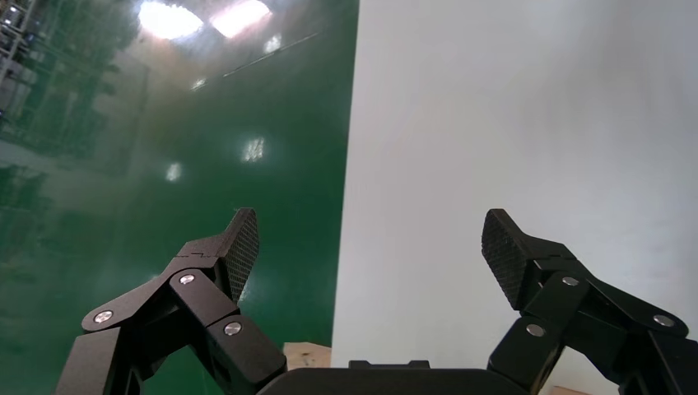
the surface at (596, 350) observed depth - 10 cm.
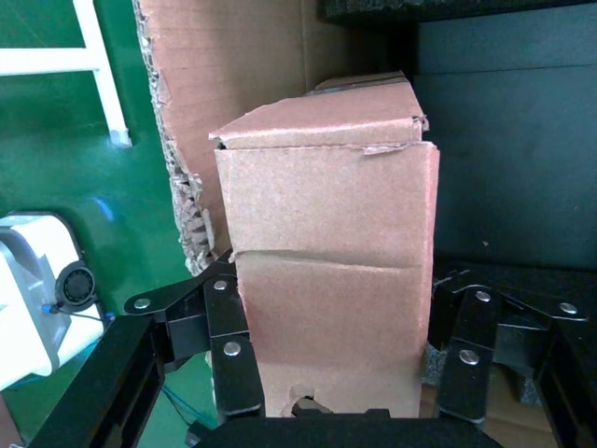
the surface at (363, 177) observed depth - 10 cm.
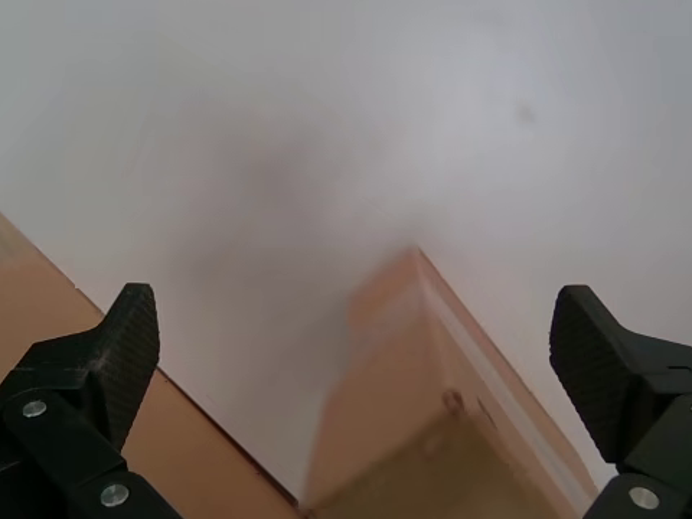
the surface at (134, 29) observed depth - 34 cm.
